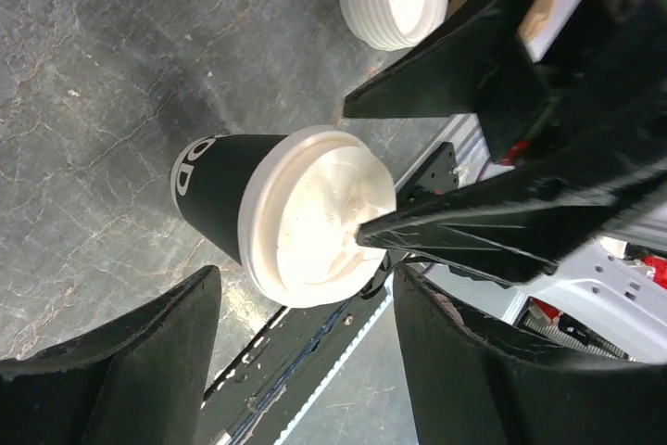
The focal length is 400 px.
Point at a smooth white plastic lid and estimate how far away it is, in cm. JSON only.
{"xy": [321, 184], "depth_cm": 17.5}
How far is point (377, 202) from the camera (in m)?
0.201
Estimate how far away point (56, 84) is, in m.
0.198
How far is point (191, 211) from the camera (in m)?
0.223
